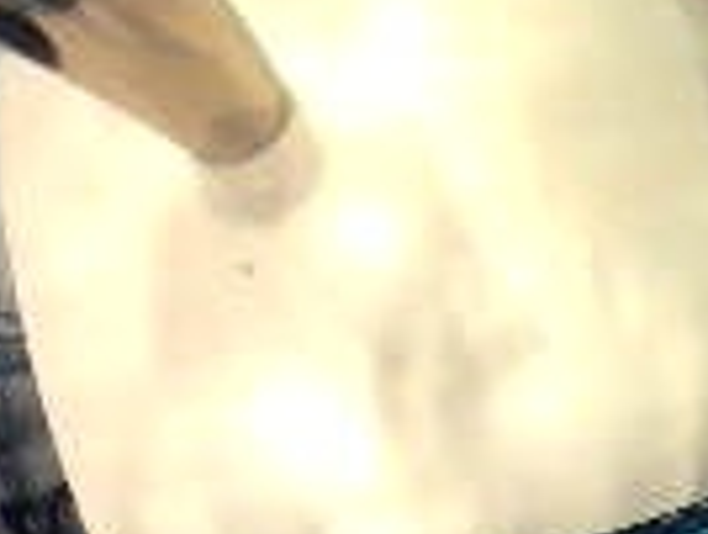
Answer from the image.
The distance from the camera to pixel [573, 409] is 275 millimeters.
In this image, the depth of pixel [224, 134] is roughly 287 millimeters.
A straight line from pixel [103, 145] to pixel [324, 44] would be 241 millimeters long.
Of the pair pixel [372, 383] and pixel [324, 44], the one farther out is pixel [324, 44].
